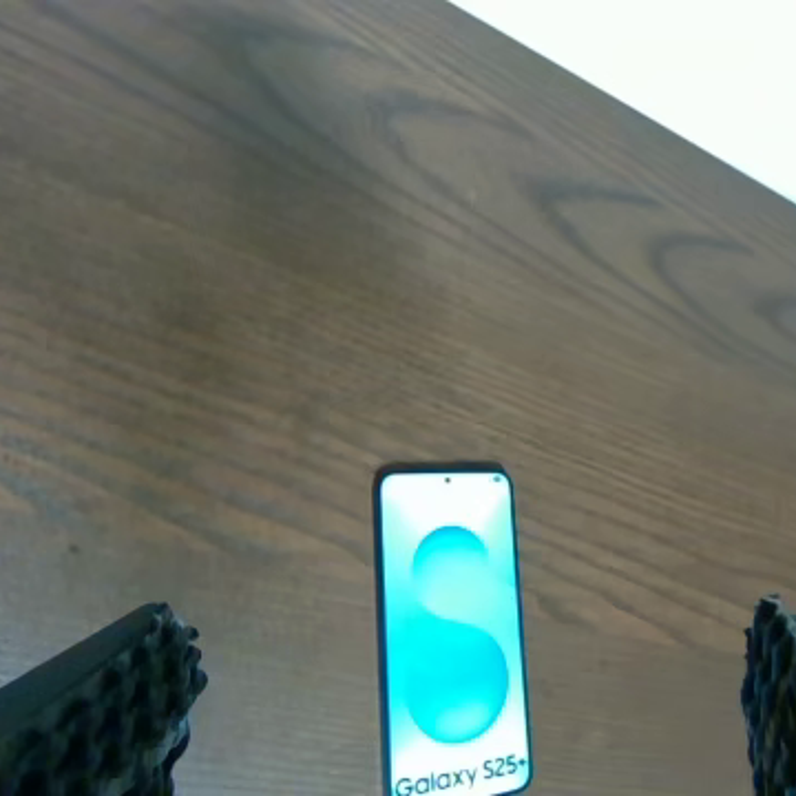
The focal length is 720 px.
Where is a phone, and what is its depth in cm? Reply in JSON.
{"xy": [443, 505], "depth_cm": 35.8}
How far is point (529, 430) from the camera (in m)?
0.404
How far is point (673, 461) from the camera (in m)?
0.450
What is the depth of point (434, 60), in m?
0.429
